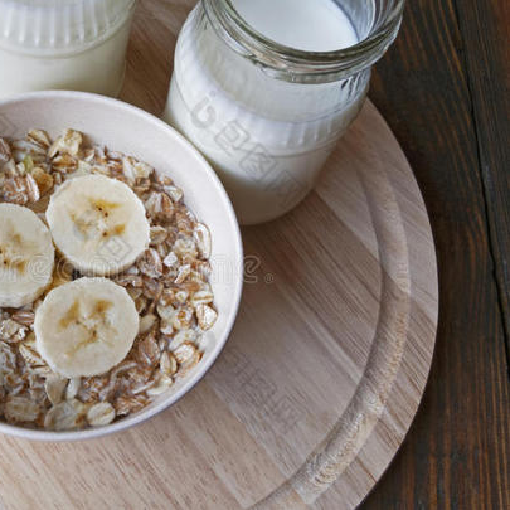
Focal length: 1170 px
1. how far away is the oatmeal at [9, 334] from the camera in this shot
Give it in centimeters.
42.9 centimeters
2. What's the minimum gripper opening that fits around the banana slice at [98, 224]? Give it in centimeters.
3.6 centimeters
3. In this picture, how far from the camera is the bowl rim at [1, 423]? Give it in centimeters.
39.7 centimeters
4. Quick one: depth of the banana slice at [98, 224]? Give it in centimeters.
44.0 centimeters
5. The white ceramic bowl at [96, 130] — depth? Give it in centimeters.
45.3 centimeters
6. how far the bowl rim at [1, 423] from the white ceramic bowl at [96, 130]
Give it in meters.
0.124 meters
